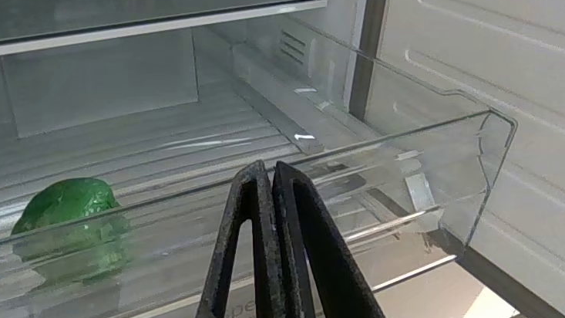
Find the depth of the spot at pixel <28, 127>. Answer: 520 mm
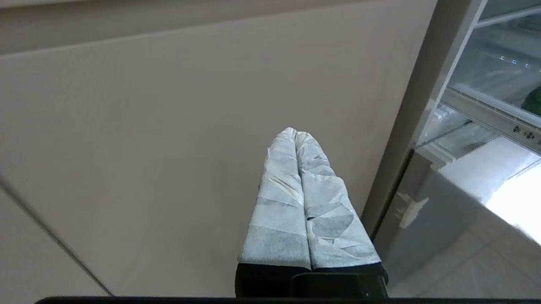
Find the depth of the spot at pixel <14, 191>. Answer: 265 mm
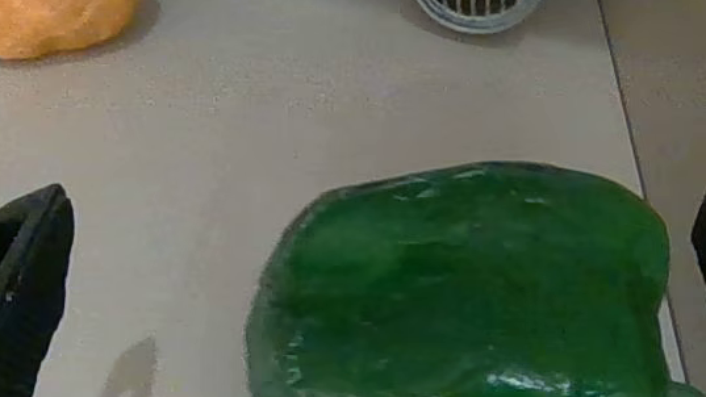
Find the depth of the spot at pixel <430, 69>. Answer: 362 mm
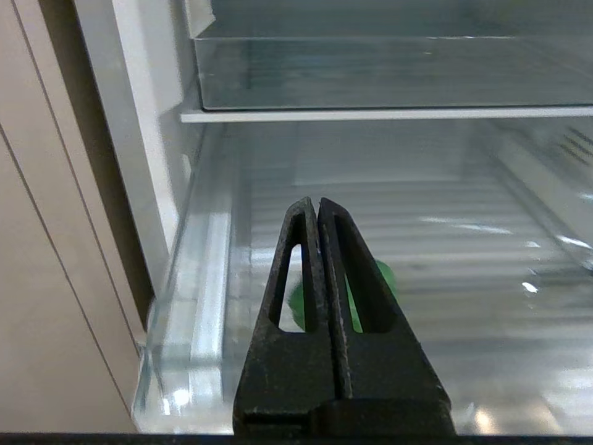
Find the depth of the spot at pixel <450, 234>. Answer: 447 mm
